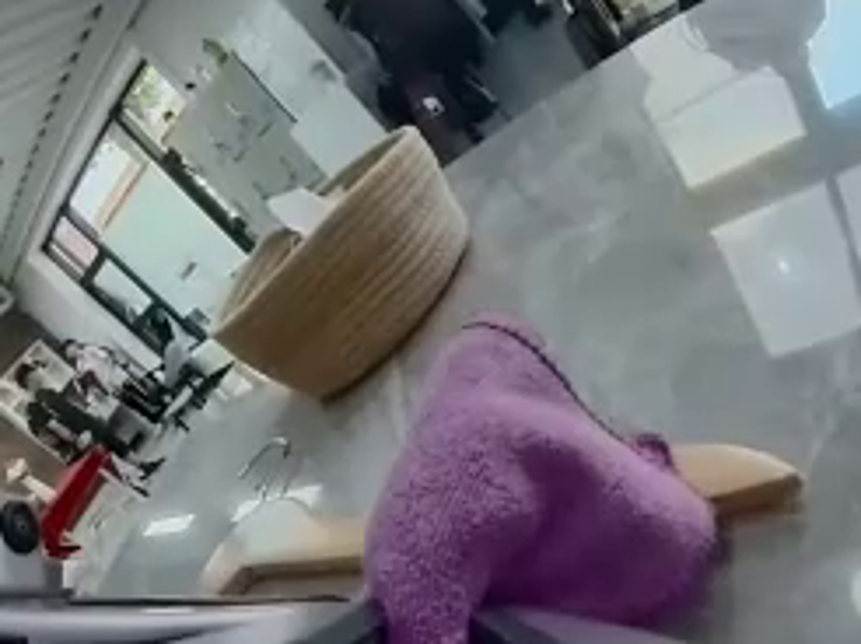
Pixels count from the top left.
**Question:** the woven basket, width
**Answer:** 8.7 cm

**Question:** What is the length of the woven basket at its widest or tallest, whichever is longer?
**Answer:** 18.3 cm

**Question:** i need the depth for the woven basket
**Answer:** 31.5 cm

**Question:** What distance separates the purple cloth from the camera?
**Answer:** 10.0 cm

